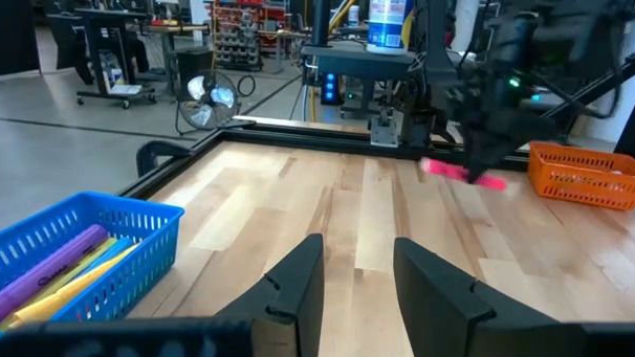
Question: to point at the yellow marker near (39,312) how must the gripper move in left right and up down
Answer: 21.2 cm left and 10.2 cm down to line up with the yellow marker near (39,312).

Question: How far does the arm still need to advance before the fingertips are even with the yellow marker near (39,312)?
Answer: About 9.1 cm.

